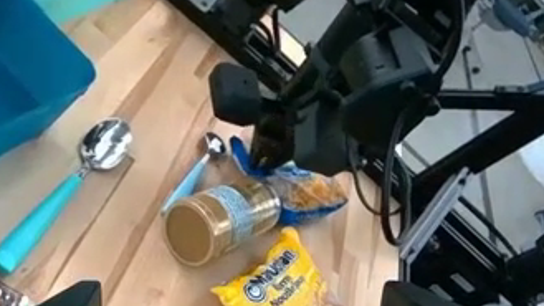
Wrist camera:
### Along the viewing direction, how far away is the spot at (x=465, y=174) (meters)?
0.765 meters

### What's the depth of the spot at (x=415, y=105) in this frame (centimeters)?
40.8 centimeters

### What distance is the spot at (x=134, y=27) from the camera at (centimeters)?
62.3 centimeters

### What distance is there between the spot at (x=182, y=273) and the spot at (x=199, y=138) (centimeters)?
17.5 centimeters

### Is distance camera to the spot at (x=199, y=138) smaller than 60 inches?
Yes

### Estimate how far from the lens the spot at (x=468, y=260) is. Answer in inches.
33.4 inches

